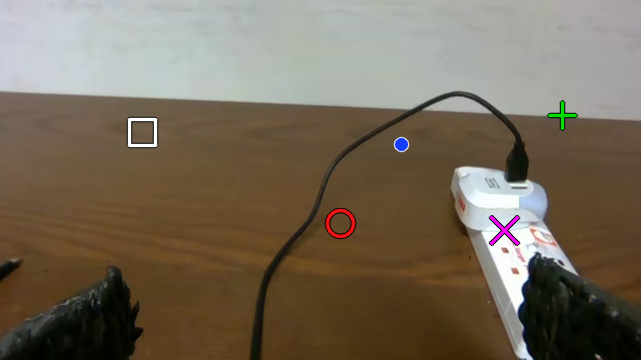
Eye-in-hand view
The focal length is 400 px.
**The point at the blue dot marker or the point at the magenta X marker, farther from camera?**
the point at the blue dot marker

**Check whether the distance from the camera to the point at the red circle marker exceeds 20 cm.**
yes

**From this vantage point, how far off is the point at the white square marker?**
53.6 cm

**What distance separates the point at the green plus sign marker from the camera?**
59.6 cm

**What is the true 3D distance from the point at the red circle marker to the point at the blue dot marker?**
18.3 cm

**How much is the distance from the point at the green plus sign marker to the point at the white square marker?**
61.4 cm

